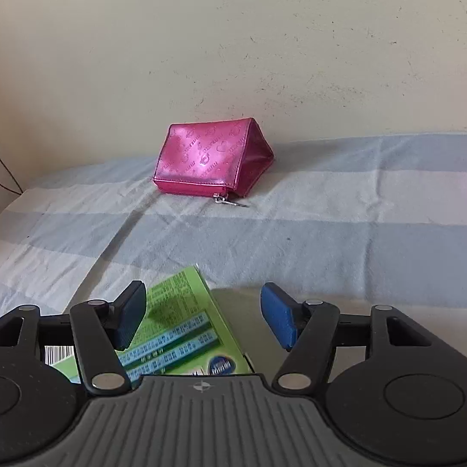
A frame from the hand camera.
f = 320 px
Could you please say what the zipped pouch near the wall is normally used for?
It is normally used for holding small items such as coins or cosmetics.

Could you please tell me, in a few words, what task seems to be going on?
Possibly picking up a green item.

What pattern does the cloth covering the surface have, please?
The cloth has broad stripes in greyish blue and white.

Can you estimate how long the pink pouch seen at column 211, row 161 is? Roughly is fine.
about 106 millimetres

